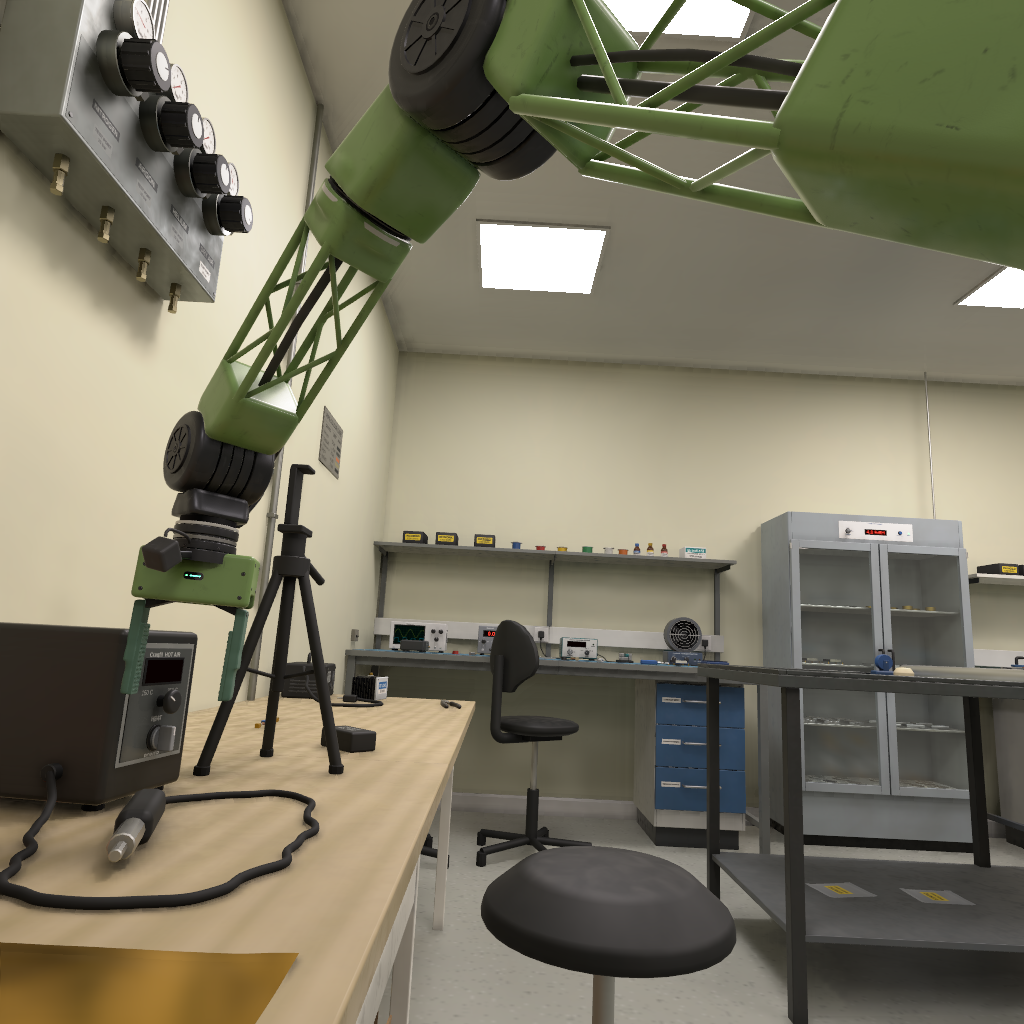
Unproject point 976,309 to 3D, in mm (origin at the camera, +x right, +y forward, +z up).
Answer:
(2434, 3693, 1061)

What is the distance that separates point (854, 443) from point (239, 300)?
12.956ft

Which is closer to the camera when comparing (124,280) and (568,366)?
(124,280)

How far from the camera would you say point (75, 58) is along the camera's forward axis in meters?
0.99

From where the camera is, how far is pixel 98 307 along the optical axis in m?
1.27

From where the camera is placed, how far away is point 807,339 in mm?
4134

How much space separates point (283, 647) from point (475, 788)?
333.2cm

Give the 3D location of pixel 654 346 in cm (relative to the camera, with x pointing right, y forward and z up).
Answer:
(87.6, 433.4, 101.8)

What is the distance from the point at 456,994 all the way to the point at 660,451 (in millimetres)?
3282

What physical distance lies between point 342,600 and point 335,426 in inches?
33.76

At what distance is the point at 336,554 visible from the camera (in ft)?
10.43

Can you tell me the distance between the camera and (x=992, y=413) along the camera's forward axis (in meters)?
4.60

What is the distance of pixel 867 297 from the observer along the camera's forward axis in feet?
11.91

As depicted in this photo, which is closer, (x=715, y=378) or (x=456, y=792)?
(x=456, y=792)

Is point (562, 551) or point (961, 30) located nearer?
point (961, 30)

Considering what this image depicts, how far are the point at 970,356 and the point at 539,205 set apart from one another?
293.9 cm

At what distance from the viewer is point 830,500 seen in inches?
175.76

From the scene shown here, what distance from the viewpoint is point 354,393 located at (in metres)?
3.37

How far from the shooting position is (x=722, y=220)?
10.026ft

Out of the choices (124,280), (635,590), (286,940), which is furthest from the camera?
(635,590)

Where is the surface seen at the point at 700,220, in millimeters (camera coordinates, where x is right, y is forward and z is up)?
(819, 3064, 1267)

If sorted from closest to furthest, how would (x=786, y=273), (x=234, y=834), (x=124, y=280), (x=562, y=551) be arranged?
(x=234, y=834) < (x=124, y=280) < (x=786, y=273) < (x=562, y=551)

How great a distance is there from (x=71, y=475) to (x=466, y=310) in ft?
9.92
